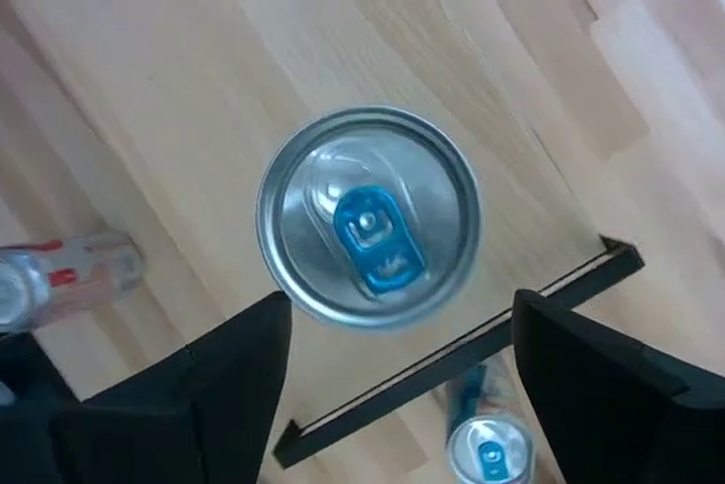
**What lateral correction lines the TCP up with the slim blue-and-silver can at (371, 214)?**
Close to 1.0 cm left.

**How far in the gripper's pointing direction does the slim blue-and-silver can at (371, 214) lie beyond the fingertips?**
12.2 cm in the pointing direction.

